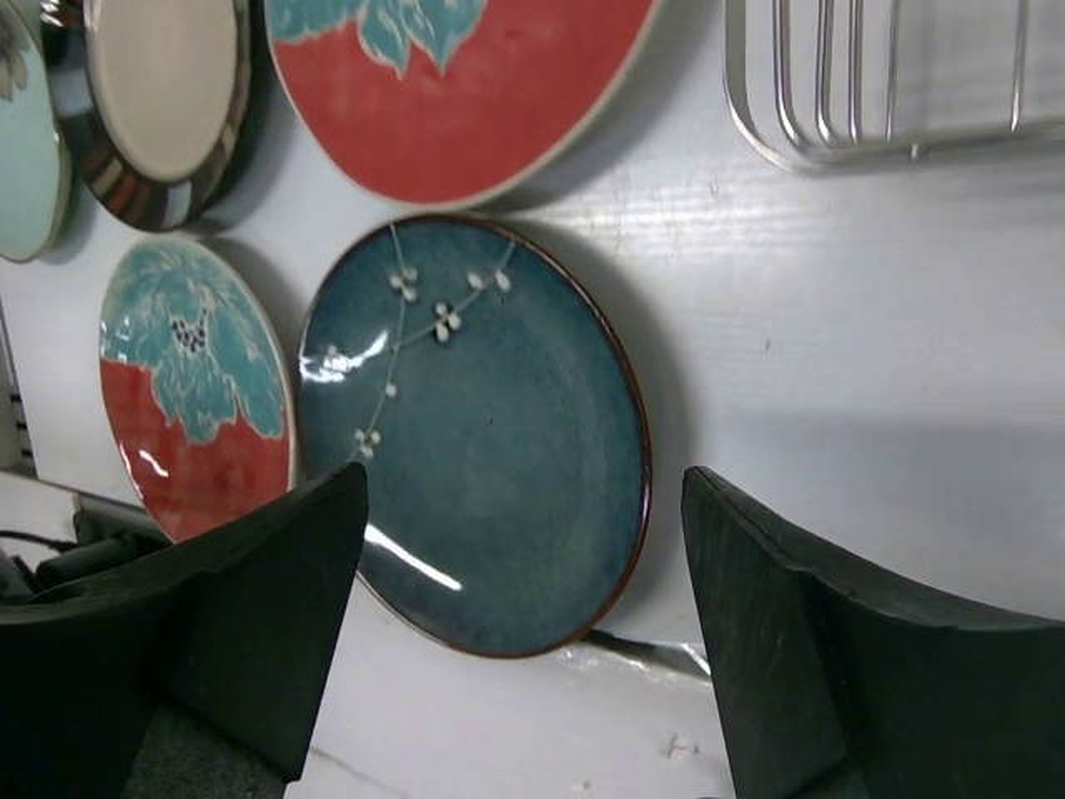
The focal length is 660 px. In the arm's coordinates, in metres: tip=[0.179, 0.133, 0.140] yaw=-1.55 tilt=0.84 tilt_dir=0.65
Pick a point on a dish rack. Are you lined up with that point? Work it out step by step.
Dish rack: pixel (874, 79)
Going straight down, the gripper lands at: (721, 381)
Offset right in the picture ≈ 0.045 m
Offset up in the picture ≈ 0.105 m
Picture right, in the arm's axes = (cos(yaw), sin(yaw)) = (cos(-1.55), sin(-1.55)) = (0.021, -1.000)
Picture up, in the arm's axes = (-sin(yaw), cos(yaw)) = (1.000, 0.021)
Move = offset right × picture right + offset up × picture up = 0.045 × (0.021, -1.000) + 0.105 × (1.000, 0.021) = (0.106, -0.043) m
New position = tip + move = (0.179, 0.133) + (0.106, -0.043) = (0.285, 0.090) m
Length of the move = √(0.106² + (-0.043)²) = 0.114 m
Lined up (within 0.02 m)? 0.114 ≥ 0.02, so no
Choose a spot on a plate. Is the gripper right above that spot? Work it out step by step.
Plate: pixel (463, 370)
Going straight down, the gripper lands at: (721, 381)
Offset right in the picture ≈ -0.122 m
Offset up in the picture ≈ -0.006 m
Picture right, in the arm's axes = (cos(yaw), sin(yaw)) = (cos(-1.55), sin(-1.55)) = (0.021, -1.000)
Picture up, in the arm's axes = (-sin(yaw), cos(yaw)) = (1.000, 0.021)
Move = offset right × picture right + offset up × picture up = -0.122 × (0.021, -1.000) + (-0.006) × (1.000, 0.021) = (-0.009, 0.122) m
New position = tip + move = (0.179, 0.133) + (-0.009, 0.122) = (0.170, 0.255) m
Length of the move = √((-0.009)² + 0.122²) = 0.122 m
Lined up (within 0.02 m)? 0.122 ≥ 0.02, so no
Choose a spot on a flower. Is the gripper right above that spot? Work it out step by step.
Flower: pixel (450, 320)
Going straight down, the gripper lands at: (721, 381)
Offset right in the picture ≈ -0.129 m
Offset up in the picture ≈ 0.017 m
Picture right, in the arm's axes = (cos(yaw), sin(yaw)) = (cos(-1.55), sin(-1.55)) = (0.021, -1.000)
Picture up, in the arm's axes = (-sin(yaw), cos(yaw)) = (1.000, 0.021)
Move = offset right × picture right + offset up × picture up = -0.129 × (0.021, -1.000) + 0.017 × (1.000, 0.021) = (0.014, 0.129) m
New position = tip + move = (0.179, 0.133) + (0.014, 0.129) = (0.193, 0.262) m
Length of the move = √(0.014² + 0.129²) = 0.130 m
Lined up (within 0.02 m)? 0.130 ≥ 0.02, so no
